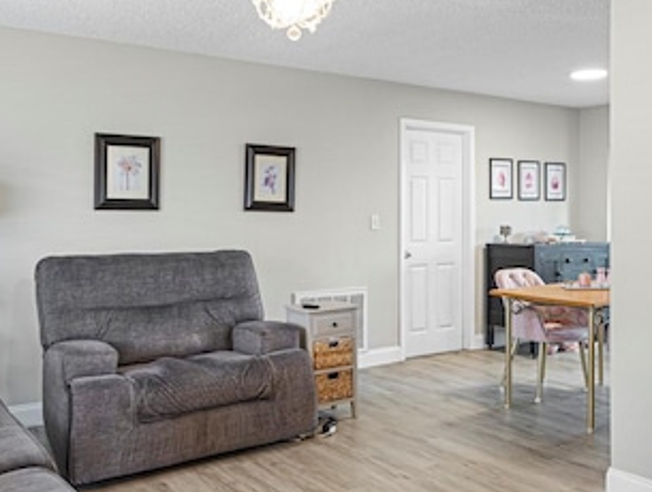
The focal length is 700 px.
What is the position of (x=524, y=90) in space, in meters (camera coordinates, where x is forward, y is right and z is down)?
(6.29, 1.84, -1.43)

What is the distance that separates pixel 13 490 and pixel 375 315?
13.3ft

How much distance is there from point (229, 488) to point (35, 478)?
127cm

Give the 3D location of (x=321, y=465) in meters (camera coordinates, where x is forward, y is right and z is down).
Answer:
(3.66, -0.01, 1.11)

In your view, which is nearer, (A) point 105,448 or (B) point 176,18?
(A) point 105,448

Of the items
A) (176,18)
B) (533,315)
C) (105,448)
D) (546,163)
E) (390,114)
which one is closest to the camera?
(105,448)

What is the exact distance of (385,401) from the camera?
4.88 meters

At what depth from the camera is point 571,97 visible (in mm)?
6615

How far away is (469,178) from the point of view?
651 centimetres

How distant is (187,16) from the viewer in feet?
13.2

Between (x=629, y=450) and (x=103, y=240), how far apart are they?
3.35 metres

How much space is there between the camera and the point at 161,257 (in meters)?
4.38

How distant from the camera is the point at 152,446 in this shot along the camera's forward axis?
11.6 ft

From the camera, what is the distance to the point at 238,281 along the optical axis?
455 cm

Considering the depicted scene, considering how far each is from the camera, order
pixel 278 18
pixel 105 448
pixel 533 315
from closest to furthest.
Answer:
pixel 278 18 < pixel 105 448 < pixel 533 315

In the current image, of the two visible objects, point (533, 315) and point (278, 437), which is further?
point (533, 315)

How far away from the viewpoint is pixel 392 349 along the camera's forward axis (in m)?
6.09

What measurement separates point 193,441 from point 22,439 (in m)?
1.13

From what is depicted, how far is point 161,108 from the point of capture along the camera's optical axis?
15.8ft

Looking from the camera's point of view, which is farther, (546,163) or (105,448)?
(546,163)

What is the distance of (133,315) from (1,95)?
5.09ft

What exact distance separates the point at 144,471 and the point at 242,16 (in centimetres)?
250

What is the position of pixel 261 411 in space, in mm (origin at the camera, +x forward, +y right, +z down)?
(3871, -336, 887)
